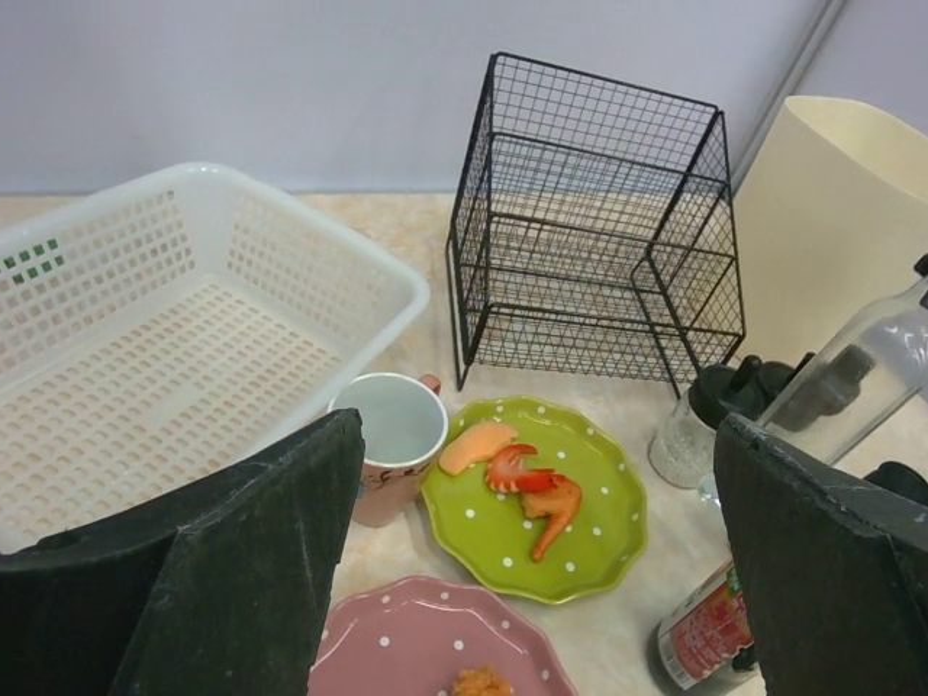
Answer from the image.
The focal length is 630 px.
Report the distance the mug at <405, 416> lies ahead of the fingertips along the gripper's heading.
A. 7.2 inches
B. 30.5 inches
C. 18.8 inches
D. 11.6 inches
A
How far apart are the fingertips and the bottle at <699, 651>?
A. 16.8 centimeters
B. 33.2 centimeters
B
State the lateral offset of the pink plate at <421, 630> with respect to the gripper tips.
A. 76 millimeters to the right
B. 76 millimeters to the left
B
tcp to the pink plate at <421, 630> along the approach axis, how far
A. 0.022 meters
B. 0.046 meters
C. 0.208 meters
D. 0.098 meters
B
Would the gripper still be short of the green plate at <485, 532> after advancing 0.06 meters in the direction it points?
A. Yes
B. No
A
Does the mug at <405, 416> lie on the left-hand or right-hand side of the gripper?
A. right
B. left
B
